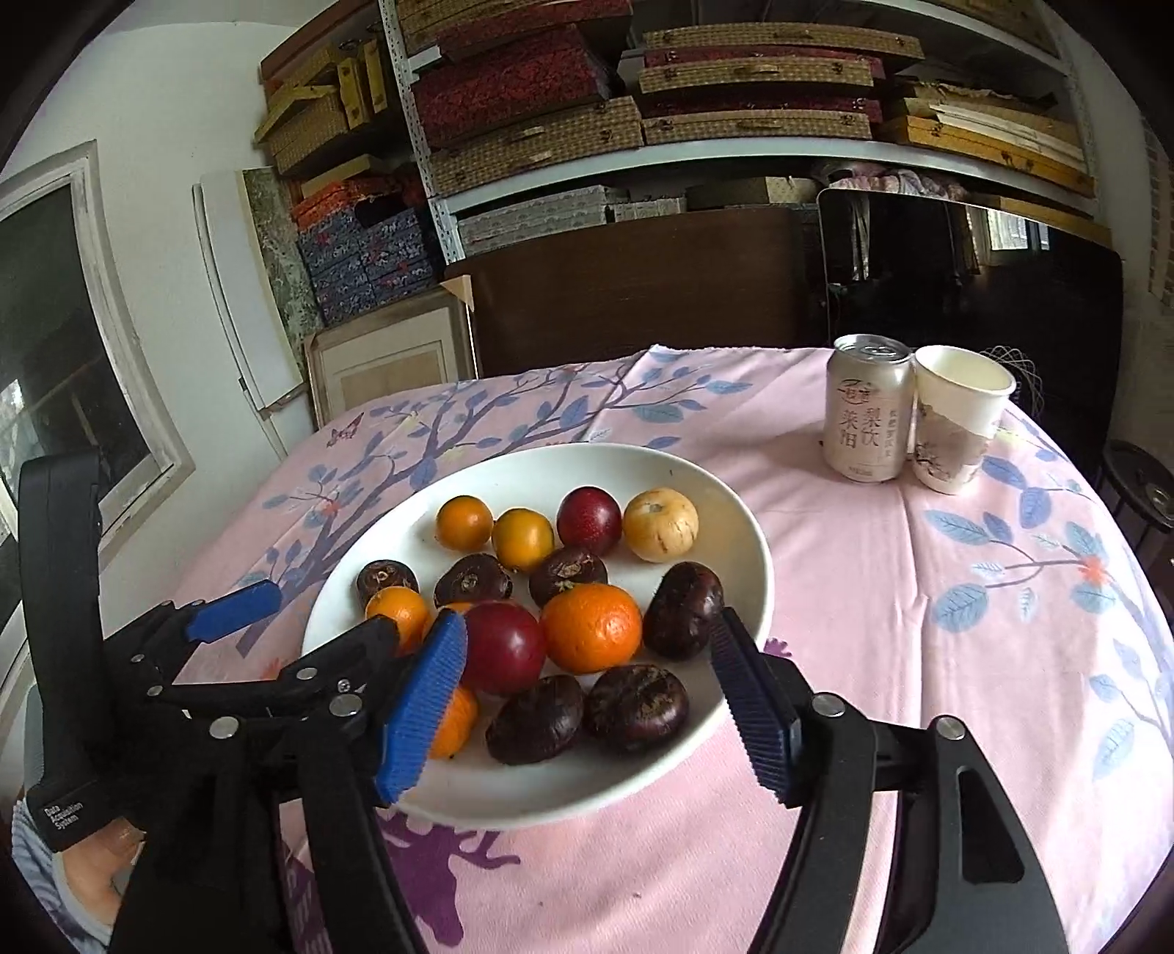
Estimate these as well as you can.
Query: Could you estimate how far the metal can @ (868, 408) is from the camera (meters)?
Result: About 0.238 meters.
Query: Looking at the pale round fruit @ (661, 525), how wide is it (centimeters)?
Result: About 4.1 centimeters.
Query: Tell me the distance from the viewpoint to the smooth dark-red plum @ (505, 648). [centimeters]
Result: About 16.5 centimeters.
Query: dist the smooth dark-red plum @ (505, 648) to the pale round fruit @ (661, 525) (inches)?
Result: About 4.1 inches.
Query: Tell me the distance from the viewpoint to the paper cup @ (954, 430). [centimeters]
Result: About 20.8 centimeters.
